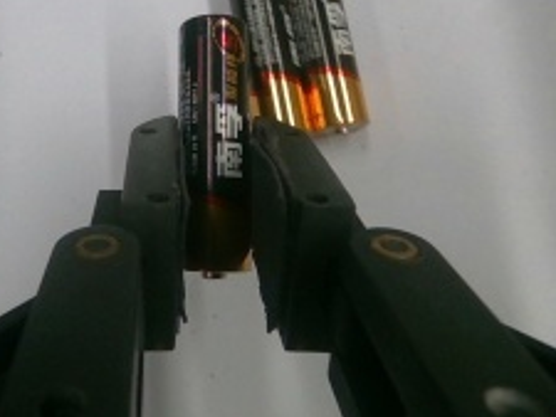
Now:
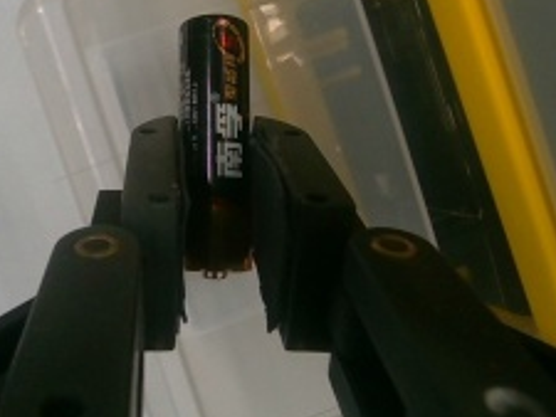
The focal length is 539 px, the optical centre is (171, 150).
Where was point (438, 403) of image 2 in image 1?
on the gripper
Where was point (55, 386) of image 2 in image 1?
on the gripper
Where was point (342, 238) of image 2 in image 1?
on the gripper
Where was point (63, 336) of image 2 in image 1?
on the gripper
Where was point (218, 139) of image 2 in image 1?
moved
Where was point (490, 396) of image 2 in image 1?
on the gripper
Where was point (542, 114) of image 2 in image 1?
out of view
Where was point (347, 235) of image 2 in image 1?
on the gripper
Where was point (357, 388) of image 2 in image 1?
on the gripper
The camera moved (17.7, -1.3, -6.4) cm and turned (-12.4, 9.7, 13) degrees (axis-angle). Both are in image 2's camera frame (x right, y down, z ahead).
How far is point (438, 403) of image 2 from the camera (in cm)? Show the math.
Same point in image 1: it moves with the camera, so can't triangulate
Estimated depth ≈ 4.9 cm
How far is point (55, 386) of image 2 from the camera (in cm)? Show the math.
Same point in image 1: it moves with the camera, so can't triangulate
Estimated depth ≈ 5.0 cm
